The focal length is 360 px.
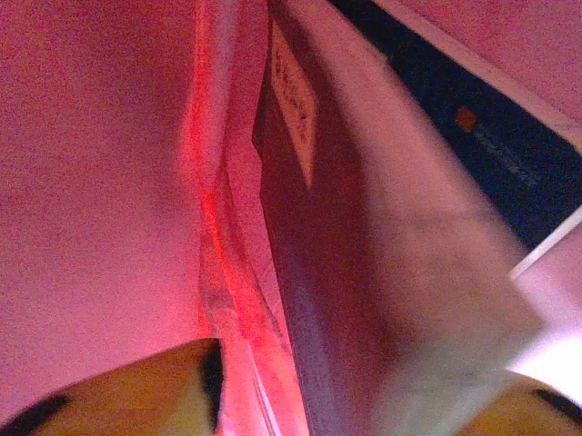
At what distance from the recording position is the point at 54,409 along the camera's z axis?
0.06 m

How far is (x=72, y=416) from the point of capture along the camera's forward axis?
0.06m

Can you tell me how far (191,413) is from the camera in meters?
0.07

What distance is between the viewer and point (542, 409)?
0.06 m

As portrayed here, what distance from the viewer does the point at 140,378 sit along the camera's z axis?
0.07 metres

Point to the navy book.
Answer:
[482, 145]

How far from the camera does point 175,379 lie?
0.07 m

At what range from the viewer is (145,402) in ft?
0.20

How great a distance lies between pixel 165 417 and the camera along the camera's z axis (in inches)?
2.29
